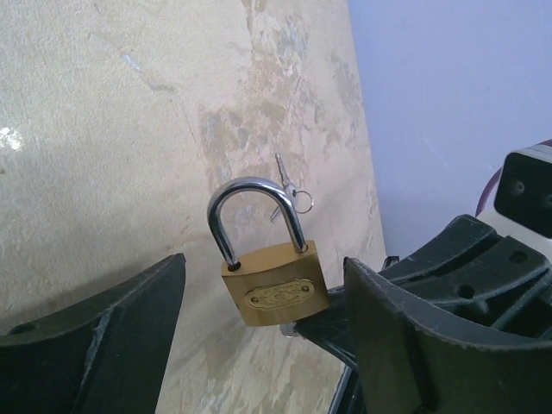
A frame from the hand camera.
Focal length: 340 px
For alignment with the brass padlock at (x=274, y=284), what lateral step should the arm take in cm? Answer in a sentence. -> With respect to the gripper tips, the lateral displacement of the brass padlock is 0.5 cm right.
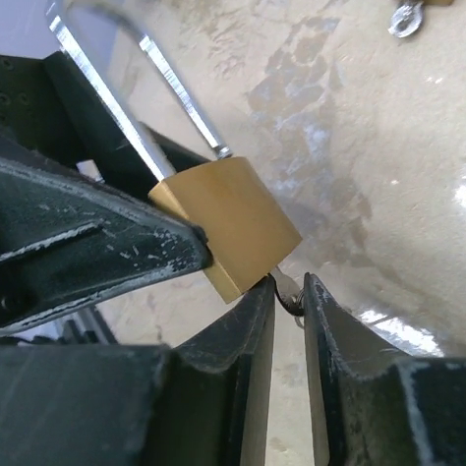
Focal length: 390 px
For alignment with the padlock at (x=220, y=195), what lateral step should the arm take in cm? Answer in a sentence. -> With respect to the gripper tips, the lateral displacement of the padlock at (x=220, y=195) is 2.2 cm left.
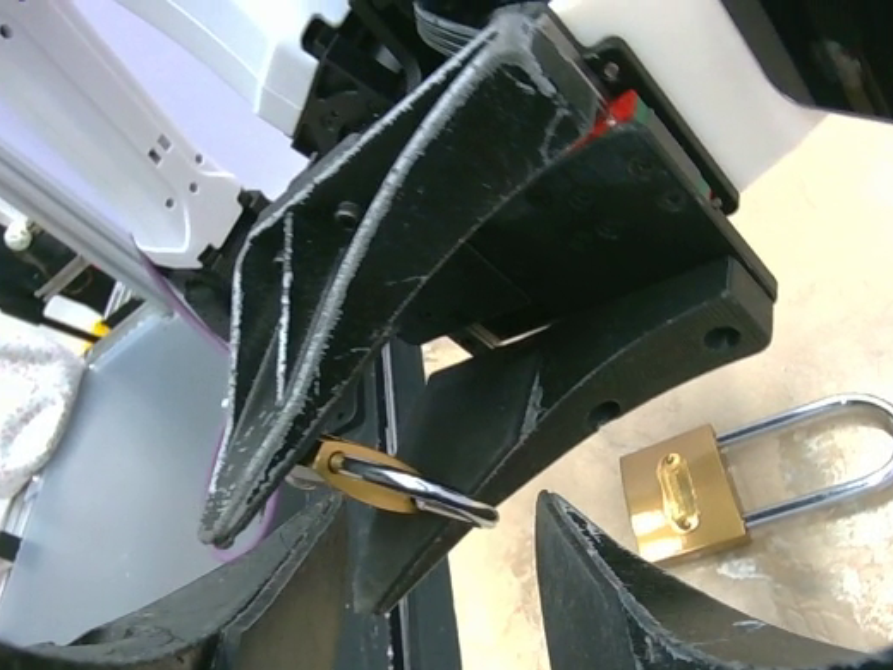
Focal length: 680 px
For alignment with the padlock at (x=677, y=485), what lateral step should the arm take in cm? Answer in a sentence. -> With respect to the gripper tips, the lateral displacement of the padlock at (x=677, y=485) is 10.4 cm right.
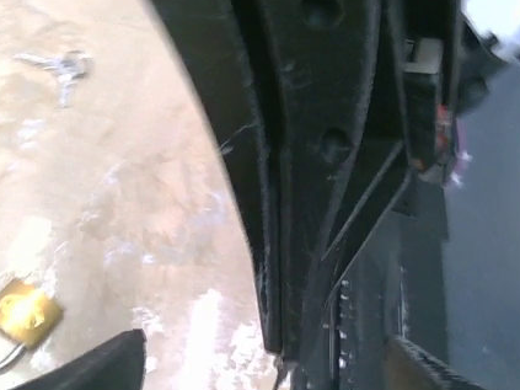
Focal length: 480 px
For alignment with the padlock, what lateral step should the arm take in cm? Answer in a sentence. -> With respect to the gripper tips, the lateral displacement of the padlock is 15.4 cm left.
